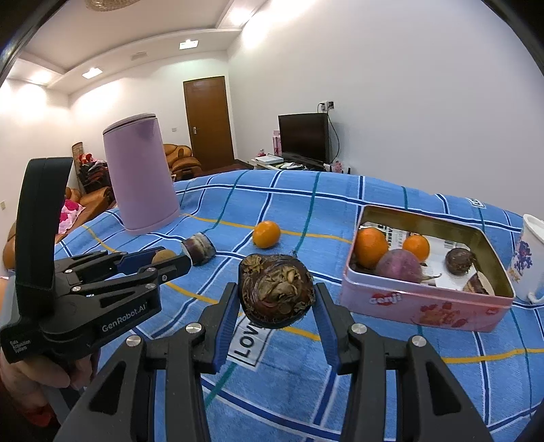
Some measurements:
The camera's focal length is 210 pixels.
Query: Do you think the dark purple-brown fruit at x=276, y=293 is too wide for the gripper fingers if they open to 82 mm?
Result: Nope.
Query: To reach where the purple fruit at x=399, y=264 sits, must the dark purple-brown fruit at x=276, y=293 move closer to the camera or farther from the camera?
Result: Farther.
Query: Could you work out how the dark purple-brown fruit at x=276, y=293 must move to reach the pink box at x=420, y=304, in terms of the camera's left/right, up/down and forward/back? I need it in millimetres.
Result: 128 mm to the right, then 32 mm down, then 42 mm forward.
